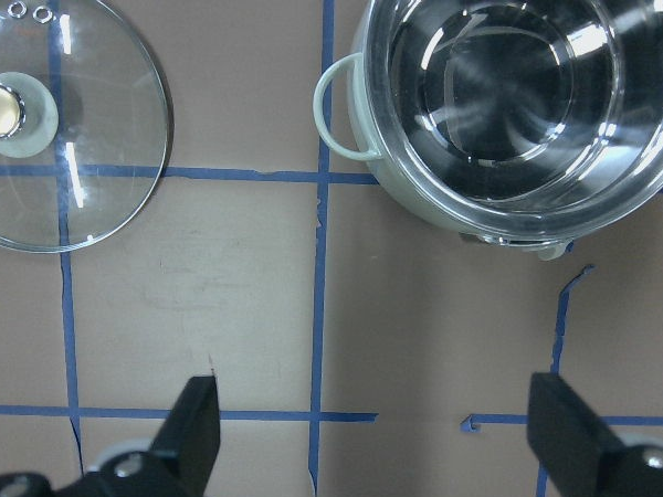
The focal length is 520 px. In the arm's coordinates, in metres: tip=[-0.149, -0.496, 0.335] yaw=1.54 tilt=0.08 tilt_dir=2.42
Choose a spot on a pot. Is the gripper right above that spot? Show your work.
Pot: pixel (516, 122)
Going straight down, the gripper lands at: (337, 252)
Gap right in the image ≈ 0.148 m
Gap up in the image ≈ 0.112 m
Image right, in the arm's axes = (cos(yaw), sin(yaw)) = (cos(1.54), sin(1.54)) = (0.031, 1.000)
Image up, in the arm's axes = (-sin(yaw), cos(yaw)) = (-1.000, 0.031)
Move = gap right · image right + gap up · image up = 0.148 · (0.031, 1.000) + 0.112 · (-1.000, 0.031) = (-0.107, 0.151) m
Goal = tip + move = (-0.149, -0.496) + (-0.107, 0.151) = (-0.256, -0.345) m
Distance to move = √((-0.107)² + 0.151²) = 0.185 m
Lined up (within 0.02 m)? 0.185 ≥ 0.02, so no
